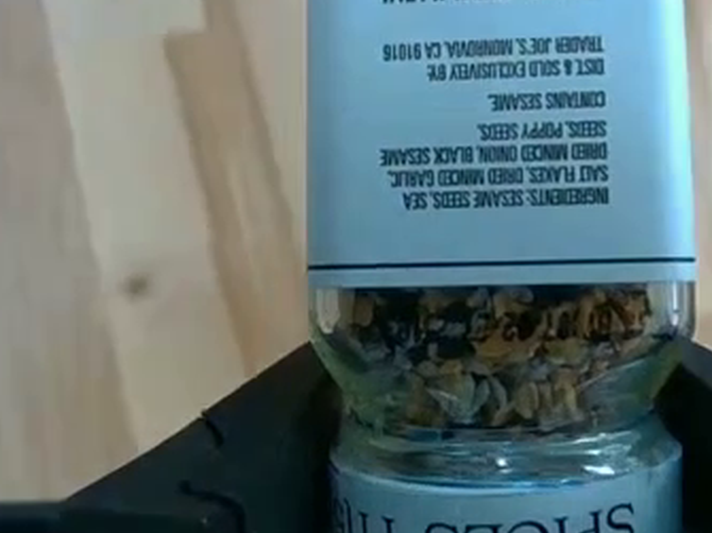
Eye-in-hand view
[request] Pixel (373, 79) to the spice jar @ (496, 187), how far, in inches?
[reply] 0.7 in.
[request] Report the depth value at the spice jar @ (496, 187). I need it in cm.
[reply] 6.8 cm.
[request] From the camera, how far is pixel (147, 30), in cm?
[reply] 21.8 cm.
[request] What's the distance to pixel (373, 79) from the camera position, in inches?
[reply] 2.8 in.
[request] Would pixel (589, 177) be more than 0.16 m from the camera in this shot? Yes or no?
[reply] No.
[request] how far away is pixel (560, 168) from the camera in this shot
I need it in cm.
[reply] 6.7 cm.
